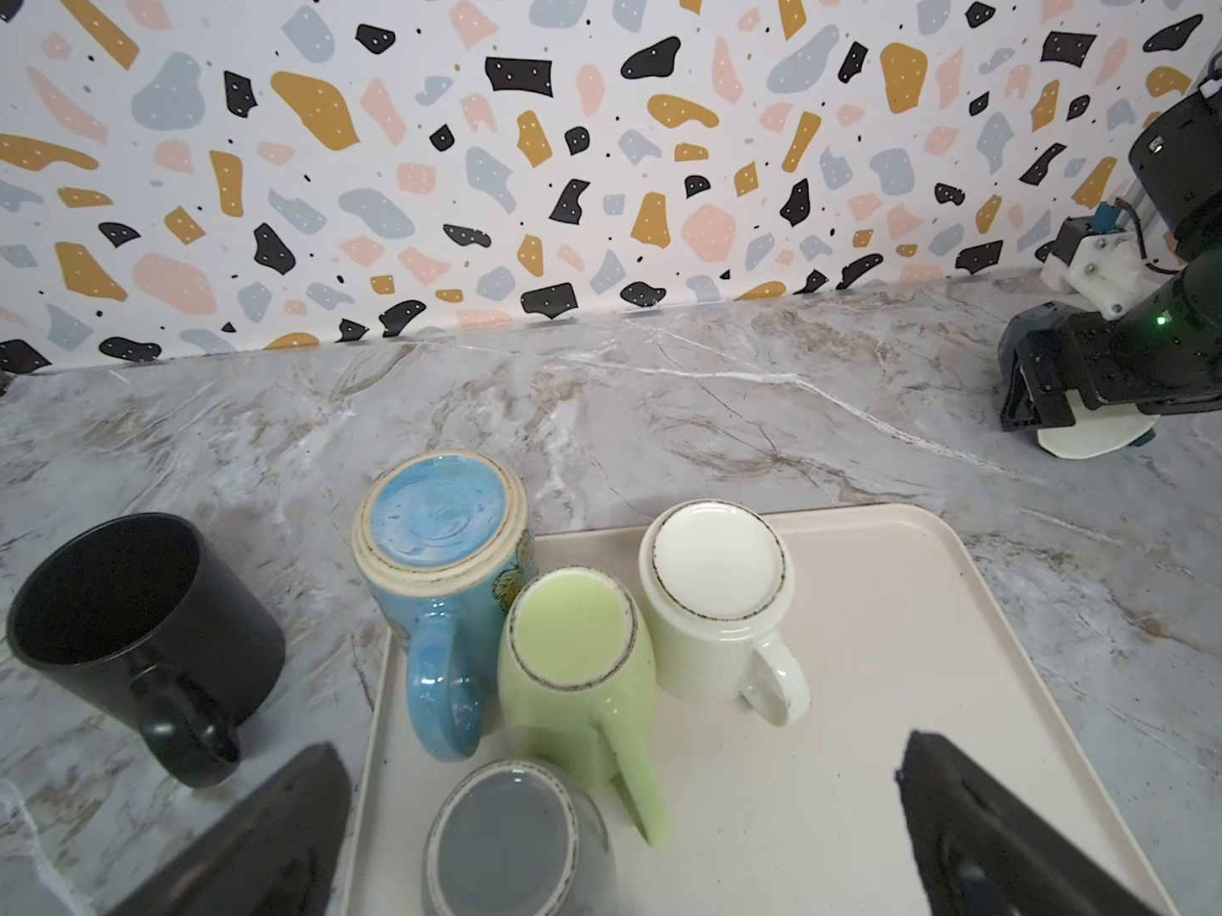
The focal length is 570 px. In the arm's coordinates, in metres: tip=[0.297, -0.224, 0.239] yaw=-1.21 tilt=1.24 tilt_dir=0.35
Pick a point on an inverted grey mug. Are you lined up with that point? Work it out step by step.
Inverted grey mug: pixel (506, 842)
Spot straight below the gripper: below the picture
Gap right in the picture ≈ -0.038 m
Gap up in the picture ≈ 0.015 m
Picture right, in the arm's axes = (cos(yaw), sin(yaw)) = (cos(-1.21), sin(-1.21)) = (0.353, -0.936)
Picture up, in the arm's axes = (-sin(yaw), cos(yaw)) = (0.936, 0.353)
Move = gap right × picture right + gap up × picture up = -0.038 × (0.353, -0.936) + 0.015 × (0.936, 0.353) = (0.001, 0.041) m
Goal = tip + move = (0.297, -0.224) + (0.001, 0.041) = (0.298, -0.183) m
Distance to move = √(0.001² + 0.041²) = 0.041 m
Lined up (within 0.02 m)? 0.041 ≥ 0.02, so no
